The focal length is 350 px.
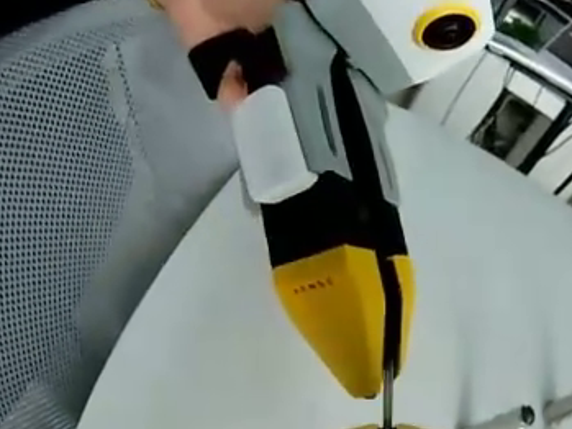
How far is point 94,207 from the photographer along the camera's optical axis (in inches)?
9.43

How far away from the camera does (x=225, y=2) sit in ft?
0.428

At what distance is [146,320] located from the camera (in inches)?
7.86

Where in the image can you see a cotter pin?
(389, 406)

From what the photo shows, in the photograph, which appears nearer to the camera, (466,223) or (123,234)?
(123,234)

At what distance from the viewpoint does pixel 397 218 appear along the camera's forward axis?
0.136 meters

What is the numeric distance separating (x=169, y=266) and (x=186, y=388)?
3.37 inches

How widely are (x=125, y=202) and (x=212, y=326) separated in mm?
133

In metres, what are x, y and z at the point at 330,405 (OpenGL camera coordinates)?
(0.022, -0.112, -0.182)

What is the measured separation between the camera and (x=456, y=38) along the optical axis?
0.375 ft

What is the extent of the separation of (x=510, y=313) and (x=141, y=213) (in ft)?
1.114

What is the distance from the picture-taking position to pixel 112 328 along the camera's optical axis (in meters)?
0.252

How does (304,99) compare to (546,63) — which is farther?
(546,63)

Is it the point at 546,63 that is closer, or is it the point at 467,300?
the point at 467,300

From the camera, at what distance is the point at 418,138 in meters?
0.447

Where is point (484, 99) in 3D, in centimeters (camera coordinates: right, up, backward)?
(107.1, 70.9, -168.2)

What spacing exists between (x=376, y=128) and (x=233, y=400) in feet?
0.527

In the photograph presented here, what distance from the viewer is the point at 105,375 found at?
0.553ft
